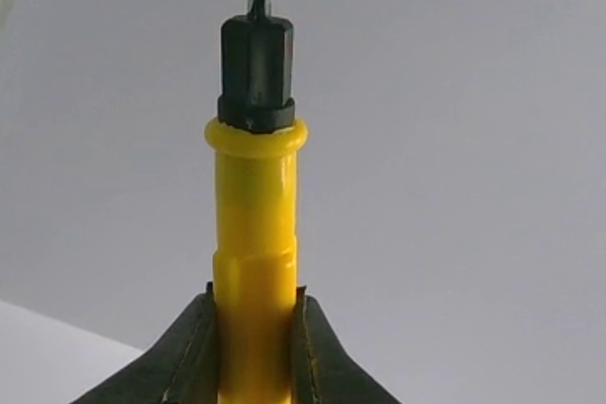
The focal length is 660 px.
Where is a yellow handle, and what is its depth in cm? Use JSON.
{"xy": [253, 165], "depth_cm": 11.9}
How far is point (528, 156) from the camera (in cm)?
72.5
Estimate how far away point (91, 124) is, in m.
0.714
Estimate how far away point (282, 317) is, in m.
0.131
